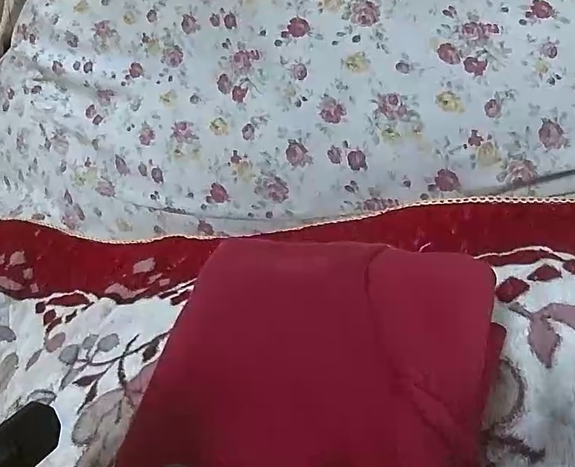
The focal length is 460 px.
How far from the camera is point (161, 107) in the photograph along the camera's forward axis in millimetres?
581

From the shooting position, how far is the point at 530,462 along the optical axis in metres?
0.18

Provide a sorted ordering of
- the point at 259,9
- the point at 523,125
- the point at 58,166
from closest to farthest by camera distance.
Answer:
the point at 523,125 < the point at 259,9 < the point at 58,166

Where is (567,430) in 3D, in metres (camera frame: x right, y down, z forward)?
(0.144, 0.098, 0.192)

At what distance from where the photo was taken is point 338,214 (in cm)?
49.6

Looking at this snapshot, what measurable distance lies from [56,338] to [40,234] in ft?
0.68

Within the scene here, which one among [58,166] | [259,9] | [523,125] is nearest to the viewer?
[523,125]

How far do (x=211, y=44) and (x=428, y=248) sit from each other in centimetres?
35.8

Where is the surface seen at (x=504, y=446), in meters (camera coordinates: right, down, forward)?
(0.110, 0.106, 0.199)

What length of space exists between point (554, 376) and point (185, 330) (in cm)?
22.0

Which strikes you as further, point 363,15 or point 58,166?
point 58,166

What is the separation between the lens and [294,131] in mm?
496

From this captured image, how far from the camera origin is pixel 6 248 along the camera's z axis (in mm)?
606

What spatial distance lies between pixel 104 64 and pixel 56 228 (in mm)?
251

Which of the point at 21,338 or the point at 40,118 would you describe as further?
the point at 40,118

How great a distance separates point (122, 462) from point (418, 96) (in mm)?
403

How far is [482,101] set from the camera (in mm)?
413

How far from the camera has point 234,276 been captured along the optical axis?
291 mm

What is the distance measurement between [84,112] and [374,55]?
0.44 metres

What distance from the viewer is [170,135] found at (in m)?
0.57

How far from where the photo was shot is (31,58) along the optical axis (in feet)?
2.23

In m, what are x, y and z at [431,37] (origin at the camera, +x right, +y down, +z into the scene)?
(0.136, -0.207, 0.431)
